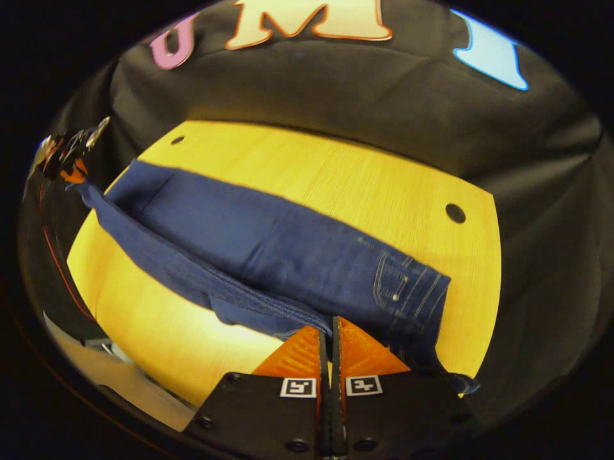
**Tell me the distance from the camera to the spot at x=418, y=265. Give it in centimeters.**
29.5 cm

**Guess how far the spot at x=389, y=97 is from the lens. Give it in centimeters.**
28.5 cm

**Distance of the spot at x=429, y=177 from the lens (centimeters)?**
41.8 cm

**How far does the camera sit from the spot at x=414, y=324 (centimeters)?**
24.5 cm

